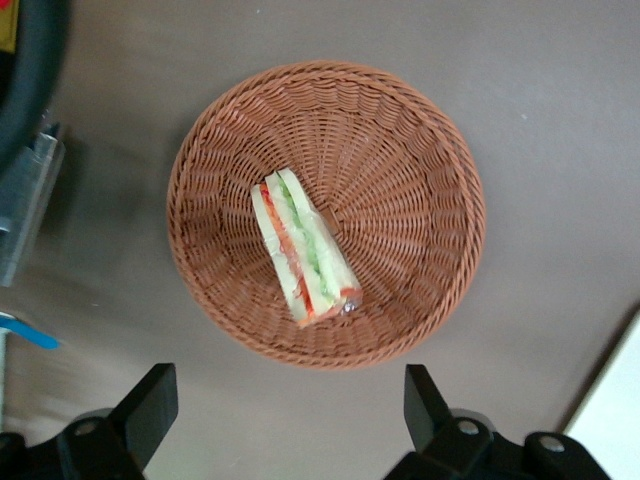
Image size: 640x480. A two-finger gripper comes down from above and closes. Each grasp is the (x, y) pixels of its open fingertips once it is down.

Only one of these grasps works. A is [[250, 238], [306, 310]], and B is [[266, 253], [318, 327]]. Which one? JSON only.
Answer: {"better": "B", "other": "finger_hits_object"}

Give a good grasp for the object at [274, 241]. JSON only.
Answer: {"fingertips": [[267, 269], [344, 253]]}

